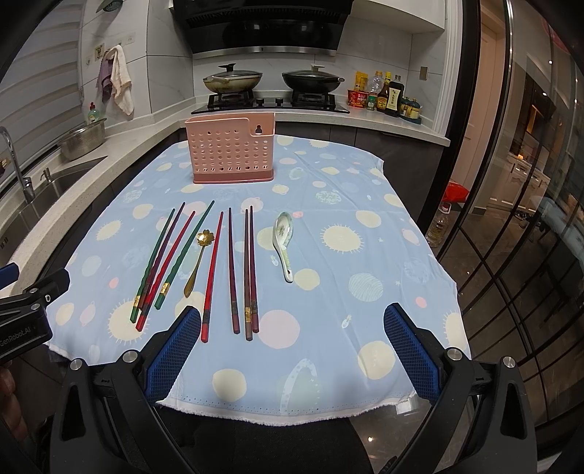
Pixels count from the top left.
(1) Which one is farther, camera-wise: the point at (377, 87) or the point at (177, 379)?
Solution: The point at (377, 87).
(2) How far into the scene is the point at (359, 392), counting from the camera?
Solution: 186mm.
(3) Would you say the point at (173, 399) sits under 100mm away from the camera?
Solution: No.
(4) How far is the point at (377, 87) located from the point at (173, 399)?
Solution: 1638mm.
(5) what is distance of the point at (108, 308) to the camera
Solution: 224mm.
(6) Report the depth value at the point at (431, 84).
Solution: 878mm.
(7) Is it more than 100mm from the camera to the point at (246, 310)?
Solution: Yes.
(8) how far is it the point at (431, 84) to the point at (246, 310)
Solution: 1462mm.
